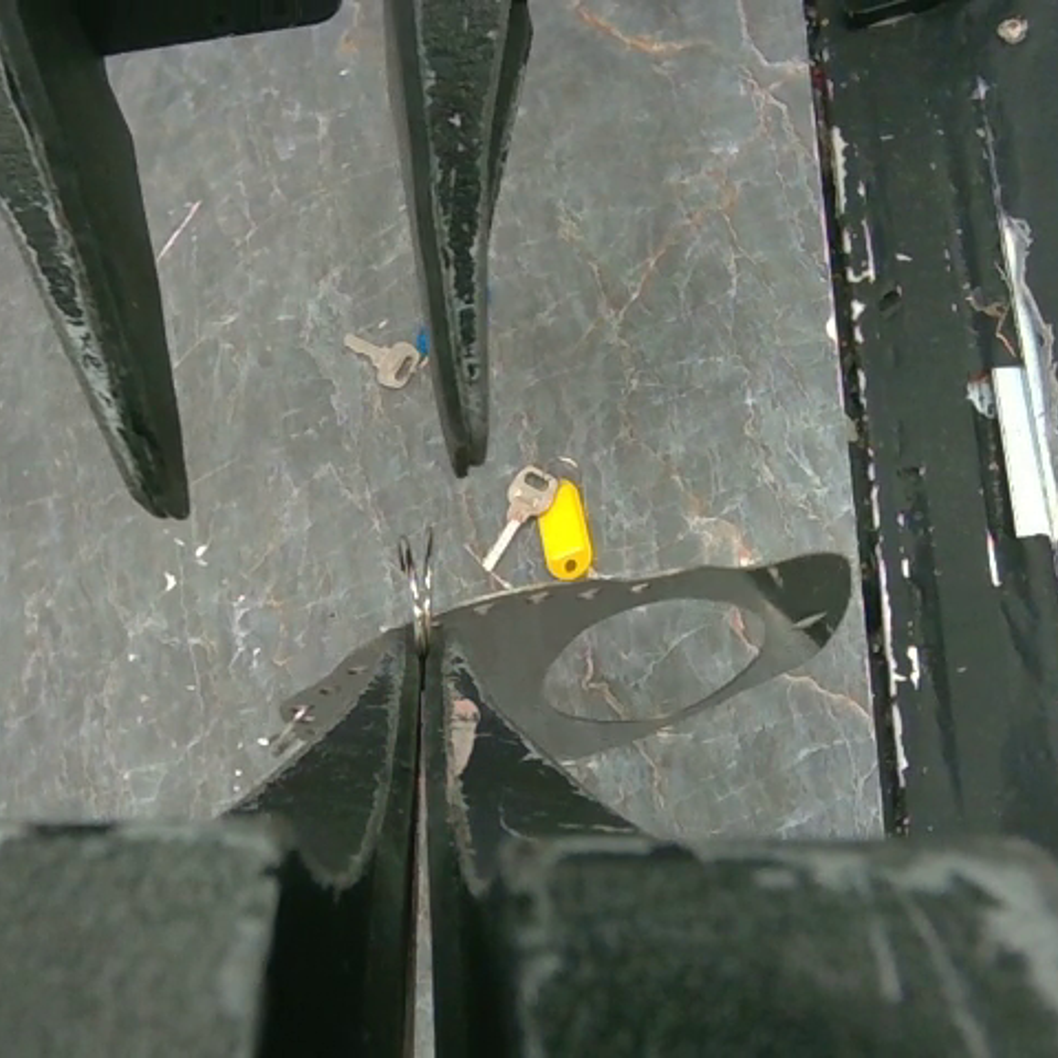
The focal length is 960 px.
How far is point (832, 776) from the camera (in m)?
0.356
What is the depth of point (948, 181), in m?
0.402
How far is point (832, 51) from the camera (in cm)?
44.6
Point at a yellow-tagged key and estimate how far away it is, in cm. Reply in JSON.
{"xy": [560, 523], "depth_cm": 43.2}
